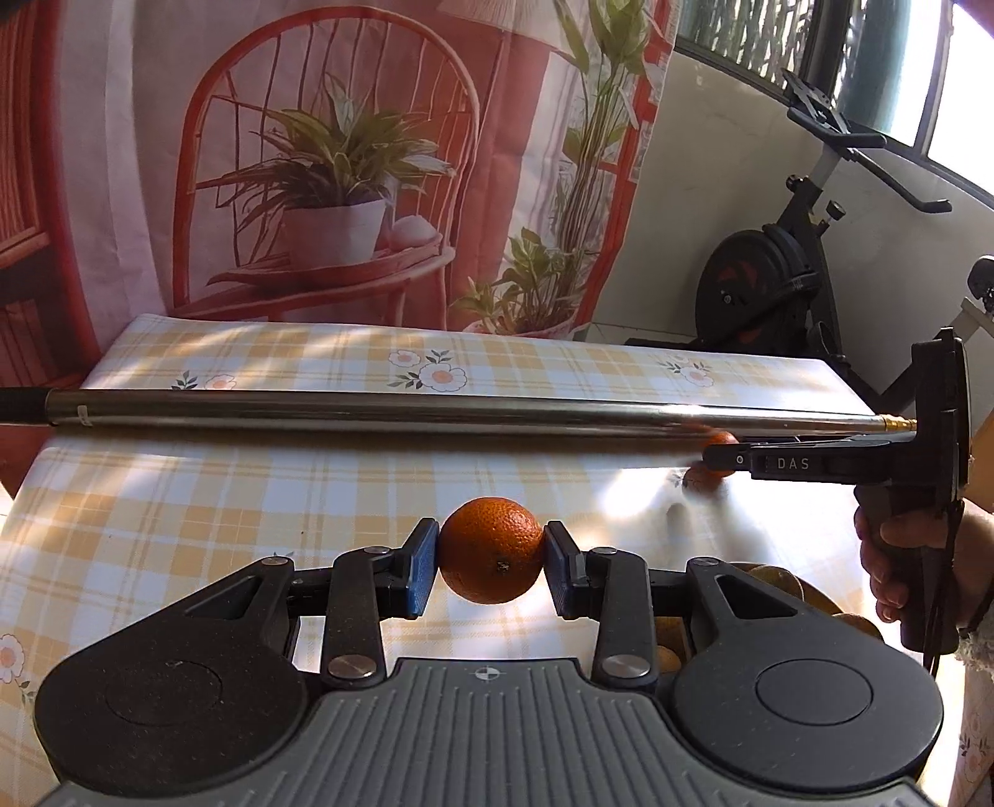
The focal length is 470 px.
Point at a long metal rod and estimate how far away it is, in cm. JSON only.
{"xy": [284, 410], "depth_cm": 28.4}
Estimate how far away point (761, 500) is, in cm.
32.6
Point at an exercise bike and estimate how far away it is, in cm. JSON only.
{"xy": [764, 287], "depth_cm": 110.1}
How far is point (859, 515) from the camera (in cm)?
21.5
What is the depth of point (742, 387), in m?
0.460
